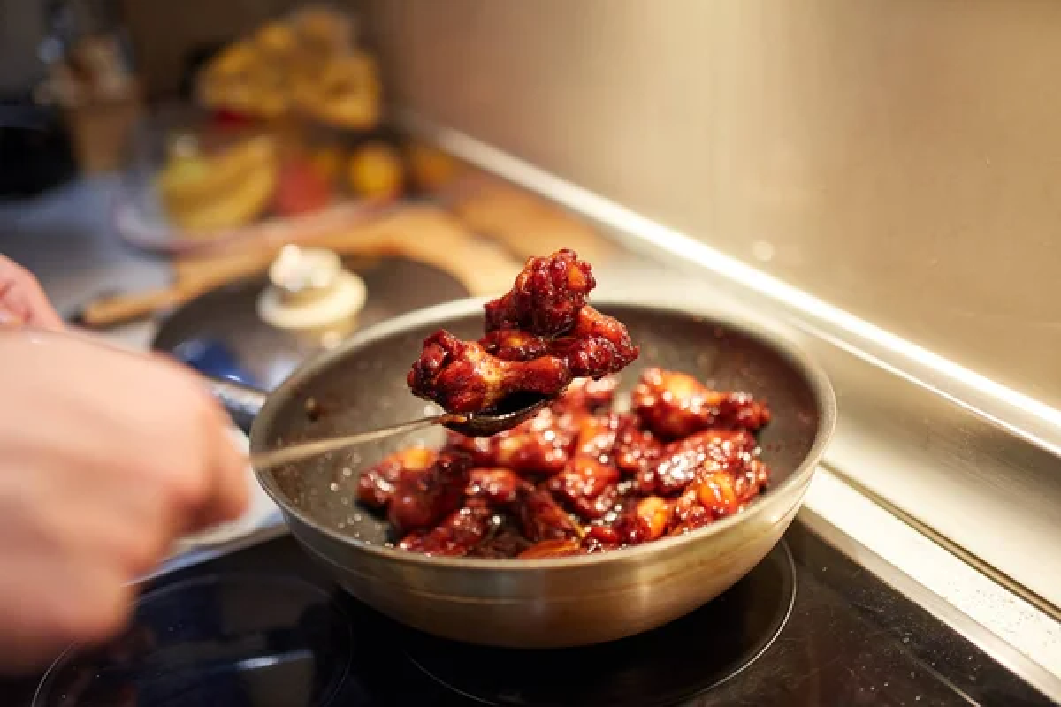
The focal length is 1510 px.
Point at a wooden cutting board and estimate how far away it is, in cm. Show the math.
Pixel: (421, 234)
Edge pixels: (82, 313), (586, 223)
Size in the image = sqrt((586 - 82)^2 + (313 - 223)^2) = 512 px
True size: about 40.8 cm
Depth = focal length * true size / size in the image = 1510 * 40.8 / 512 = 120.3 cm
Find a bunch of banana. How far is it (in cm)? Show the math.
Pixel: (220, 184)
Edge pixels: (163, 200), (278, 168)
Size in the image = sqrt((278 - 163)^2 + (200 - 168)^2) = 119 px
True size: about 10.1 cm
Depth = focal length * true size / size in the image = 1510 * 10.1 / 119 = 128.2 cm
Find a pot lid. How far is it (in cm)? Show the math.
Pixel: (273, 338)
Edge pixels: (156, 349), (453, 278)
Size in the image = sqrt((453 - 156)^2 + (349 - 278)^2) = 305 px
True size: about 21.2 cm
Depth = focal length * true size / size in the image = 1510 * 21.2 / 305 = 105.0 cm
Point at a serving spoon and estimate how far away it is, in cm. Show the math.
Pixel: (450, 419)
Edge pixels: (251, 462), (549, 402)
Size in the image = sqrt((549 - 251)^2 + (462 - 402)^2) = 304 px
True size: about 15.2 cm
Depth = focal length * true size / size in the image = 1510 * 15.2 / 304 = 75.5 cm
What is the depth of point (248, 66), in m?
1.334
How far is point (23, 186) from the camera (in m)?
1.403
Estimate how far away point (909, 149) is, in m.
0.805
